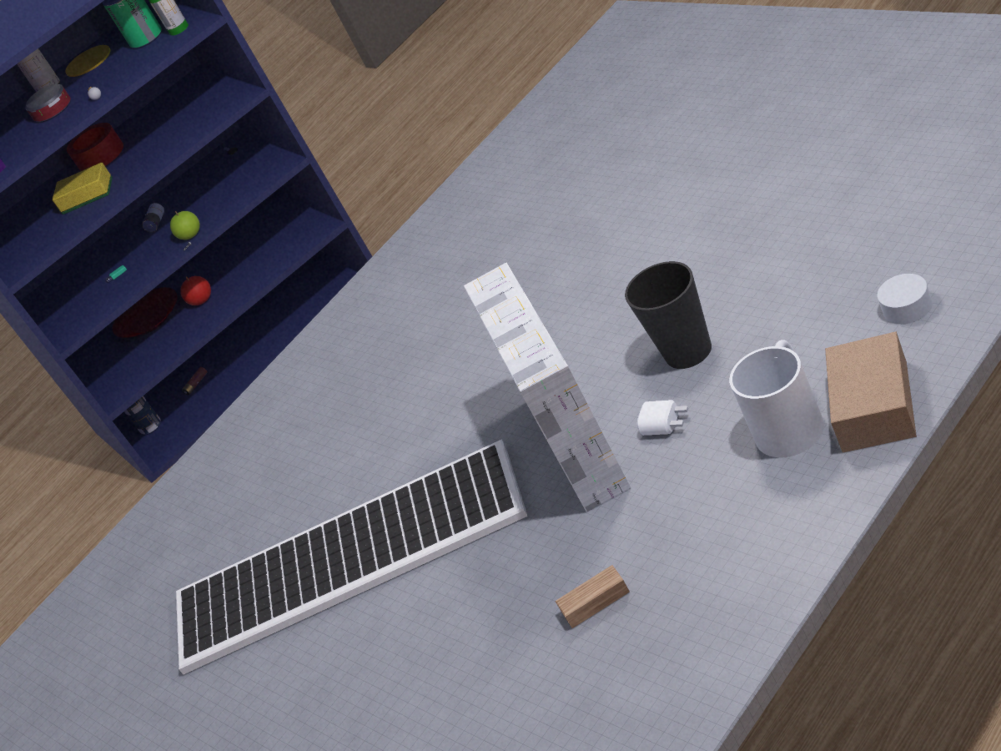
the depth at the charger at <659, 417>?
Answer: 1.77m.
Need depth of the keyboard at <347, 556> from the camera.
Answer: 1.82m.
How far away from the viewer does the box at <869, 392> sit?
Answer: 1.64m.
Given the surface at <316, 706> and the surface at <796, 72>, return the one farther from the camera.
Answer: The surface at <796, 72>.
